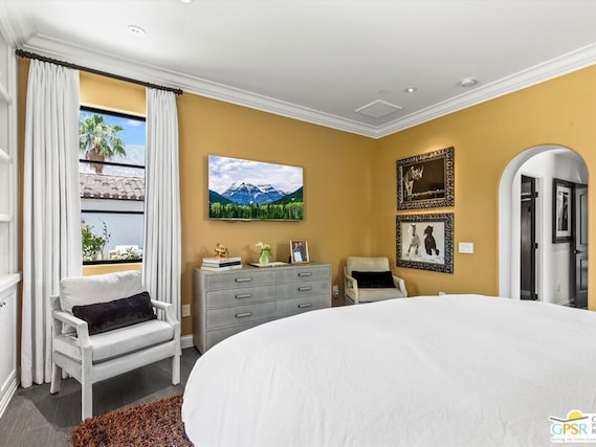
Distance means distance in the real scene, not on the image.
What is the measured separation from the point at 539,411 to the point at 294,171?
3.62m

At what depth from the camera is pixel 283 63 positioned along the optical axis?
10.3 ft

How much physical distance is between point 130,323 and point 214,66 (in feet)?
7.92

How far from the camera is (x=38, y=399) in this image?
8.24ft

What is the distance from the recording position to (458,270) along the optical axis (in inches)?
152

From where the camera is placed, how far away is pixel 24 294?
270cm

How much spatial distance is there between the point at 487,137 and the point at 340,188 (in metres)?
1.91

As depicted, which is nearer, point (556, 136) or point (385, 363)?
point (385, 363)

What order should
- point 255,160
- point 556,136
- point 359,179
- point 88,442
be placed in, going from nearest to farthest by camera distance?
point 88,442
point 556,136
point 255,160
point 359,179

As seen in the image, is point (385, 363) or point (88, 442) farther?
point (88, 442)

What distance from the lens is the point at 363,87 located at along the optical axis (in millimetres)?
3598

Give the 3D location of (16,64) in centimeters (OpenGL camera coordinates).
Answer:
(-226, 128, -277)

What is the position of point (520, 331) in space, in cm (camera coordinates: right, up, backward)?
(105, -51, -154)

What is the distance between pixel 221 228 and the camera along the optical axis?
148 inches

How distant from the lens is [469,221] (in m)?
3.76

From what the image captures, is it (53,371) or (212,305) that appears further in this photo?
(212,305)

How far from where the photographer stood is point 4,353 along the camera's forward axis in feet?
8.03

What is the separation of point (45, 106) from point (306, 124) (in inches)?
107

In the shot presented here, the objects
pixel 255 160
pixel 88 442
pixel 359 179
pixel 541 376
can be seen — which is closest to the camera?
pixel 541 376

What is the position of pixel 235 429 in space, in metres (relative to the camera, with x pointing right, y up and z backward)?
(-0.22, -0.72, -1.18)

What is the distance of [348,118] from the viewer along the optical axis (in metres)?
4.59

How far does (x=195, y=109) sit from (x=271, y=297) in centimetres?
217

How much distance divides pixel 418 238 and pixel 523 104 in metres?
1.87
